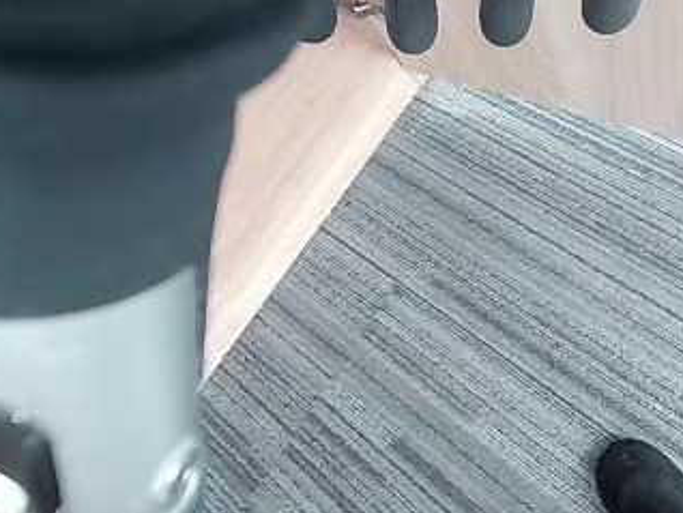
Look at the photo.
front-most of the spot at pixel 671,235, the spot at pixel 134,316 ... The spot at pixel 134,316
the spot at pixel 168,288 distance to camera ... 2.8 inches
range to the spot at pixel 220,78 ... 2.4 inches
measured distance the spot at pixel 671,235 to the spot at pixel 220,78 ... 24.7 inches
farther from viewpoint the spot at pixel 342,419 vs the spot at pixel 239,80 ... The spot at pixel 342,419
d(the spot at pixel 134,316, the spot at pixel 138,256) ... 0.3 inches
